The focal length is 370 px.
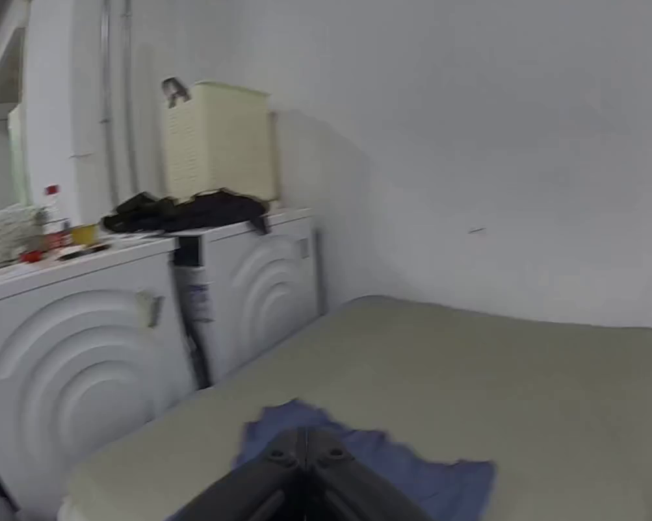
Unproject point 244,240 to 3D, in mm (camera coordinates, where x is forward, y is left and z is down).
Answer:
(1050, 237, -59)

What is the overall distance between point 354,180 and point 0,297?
3.950ft

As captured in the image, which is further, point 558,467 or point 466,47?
point 466,47

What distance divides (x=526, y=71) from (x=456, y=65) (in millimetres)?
238

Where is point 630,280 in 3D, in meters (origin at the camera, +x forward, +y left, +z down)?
(0.939, -0.997, 0.054)

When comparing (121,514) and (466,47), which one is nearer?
(121,514)

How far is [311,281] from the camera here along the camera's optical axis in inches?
54.61

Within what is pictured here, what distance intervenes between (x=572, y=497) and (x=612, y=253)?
888mm

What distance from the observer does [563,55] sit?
91.0 centimetres

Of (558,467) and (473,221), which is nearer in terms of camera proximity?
(558,467)

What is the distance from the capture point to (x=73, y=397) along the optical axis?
600mm

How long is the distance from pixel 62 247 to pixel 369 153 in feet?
3.50

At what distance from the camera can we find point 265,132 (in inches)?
56.53

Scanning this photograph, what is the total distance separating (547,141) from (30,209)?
1.54 m

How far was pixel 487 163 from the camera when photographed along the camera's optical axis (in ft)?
3.72

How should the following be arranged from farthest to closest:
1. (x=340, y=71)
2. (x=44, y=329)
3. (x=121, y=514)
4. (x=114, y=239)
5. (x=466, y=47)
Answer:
1. (x=340, y=71)
2. (x=466, y=47)
3. (x=114, y=239)
4. (x=44, y=329)
5. (x=121, y=514)

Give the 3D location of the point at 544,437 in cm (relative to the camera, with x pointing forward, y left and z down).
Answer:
(52.5, -38.7, 30.4)

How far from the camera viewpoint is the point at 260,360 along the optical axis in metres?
0.91

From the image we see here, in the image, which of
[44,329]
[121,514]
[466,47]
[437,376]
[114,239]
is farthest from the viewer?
[466,47]

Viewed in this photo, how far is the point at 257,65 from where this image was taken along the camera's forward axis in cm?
151.0

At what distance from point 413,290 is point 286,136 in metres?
0.83

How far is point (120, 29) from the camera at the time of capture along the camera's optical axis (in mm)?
1427

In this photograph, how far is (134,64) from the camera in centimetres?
153.0
